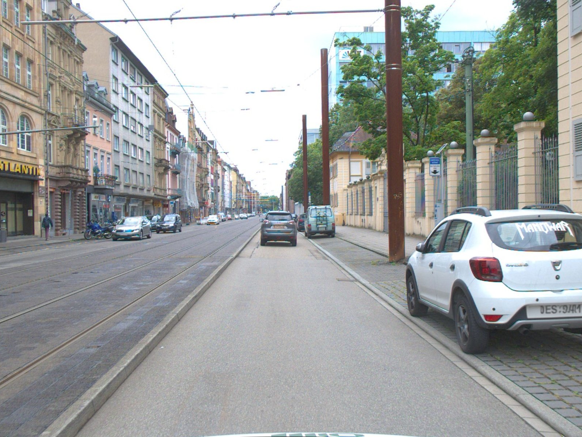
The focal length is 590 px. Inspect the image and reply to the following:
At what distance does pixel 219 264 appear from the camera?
53.5 feet

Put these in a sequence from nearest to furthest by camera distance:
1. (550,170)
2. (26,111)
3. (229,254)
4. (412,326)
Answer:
(412,326)
(550,170)
(229,254)
(26,111)

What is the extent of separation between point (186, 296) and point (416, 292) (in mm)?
3958

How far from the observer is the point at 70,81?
46501mm

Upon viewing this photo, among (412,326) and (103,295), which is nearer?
(412,326)

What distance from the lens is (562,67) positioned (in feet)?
46.7

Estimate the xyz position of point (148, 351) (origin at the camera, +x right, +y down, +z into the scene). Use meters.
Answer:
(-1.55, 1.37, 6.38)

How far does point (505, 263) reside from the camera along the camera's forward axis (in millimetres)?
6234

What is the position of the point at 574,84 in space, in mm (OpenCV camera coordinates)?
(6588, -2973, 13703)

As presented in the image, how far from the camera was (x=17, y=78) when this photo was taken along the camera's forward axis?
37764 millimetres

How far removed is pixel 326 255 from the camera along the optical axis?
23.3 m

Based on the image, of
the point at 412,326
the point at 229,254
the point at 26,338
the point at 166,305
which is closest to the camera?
the point at 26,338

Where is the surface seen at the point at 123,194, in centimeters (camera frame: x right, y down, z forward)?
(-1692, -232, 5925)

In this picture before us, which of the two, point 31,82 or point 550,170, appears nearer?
point 550,170

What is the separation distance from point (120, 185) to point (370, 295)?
54404 mm

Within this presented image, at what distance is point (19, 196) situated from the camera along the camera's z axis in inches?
1562

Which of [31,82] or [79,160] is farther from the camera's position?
[79,160]

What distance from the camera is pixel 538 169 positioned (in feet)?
58.7

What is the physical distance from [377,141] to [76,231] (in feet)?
82.2

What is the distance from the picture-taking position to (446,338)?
295 inches

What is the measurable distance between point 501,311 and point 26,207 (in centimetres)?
3967

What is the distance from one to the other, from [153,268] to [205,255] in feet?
15.7

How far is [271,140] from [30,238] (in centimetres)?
3879
